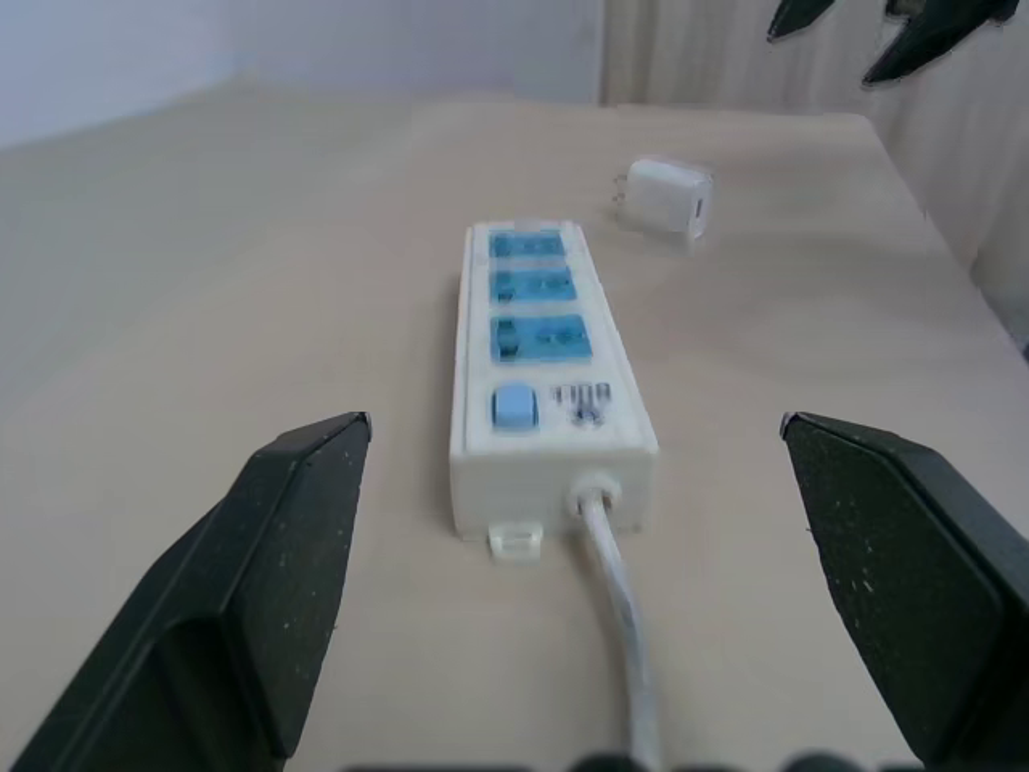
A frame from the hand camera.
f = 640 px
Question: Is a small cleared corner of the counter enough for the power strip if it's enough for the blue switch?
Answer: no

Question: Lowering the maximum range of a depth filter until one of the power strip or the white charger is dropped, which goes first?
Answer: the white charger

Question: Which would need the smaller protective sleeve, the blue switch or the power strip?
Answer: the blue switch

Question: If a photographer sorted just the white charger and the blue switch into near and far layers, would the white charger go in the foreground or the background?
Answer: the background

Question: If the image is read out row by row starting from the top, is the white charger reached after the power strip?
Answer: no

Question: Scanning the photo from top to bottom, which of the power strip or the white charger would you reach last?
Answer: the power strip

